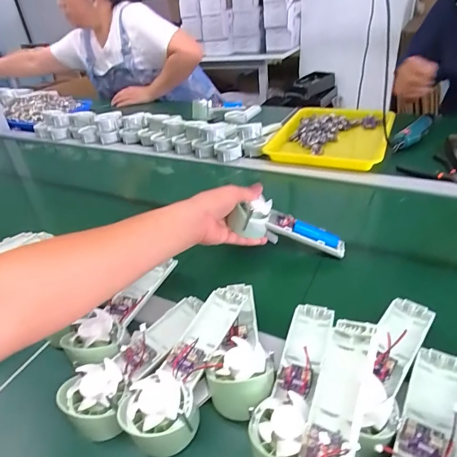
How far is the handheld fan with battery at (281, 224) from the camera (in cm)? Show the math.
Opposite edges: (225, 218), (345, 245)
True size parallel to the image plane: about 17.9 cm
Size in the image = sqrt((345 - 225)^2 + (245 - 218)^2) = 123 px
Focal length: about 360 px
Distance = focal length * true size / size in the image = 360 * 17.9 / 123 = 52.4 cm
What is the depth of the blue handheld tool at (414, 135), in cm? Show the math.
Opposite edges: (392, 149), (433, 118)
True size parallel to the image plane: about 11.6 cm
Size in the image = sqrt((433 - 392)^2 + (149 - 118)^2) = 51 px
Distance = focal length * true size / size in the image = 360 * 11.6 / 51 = 81.9 cm
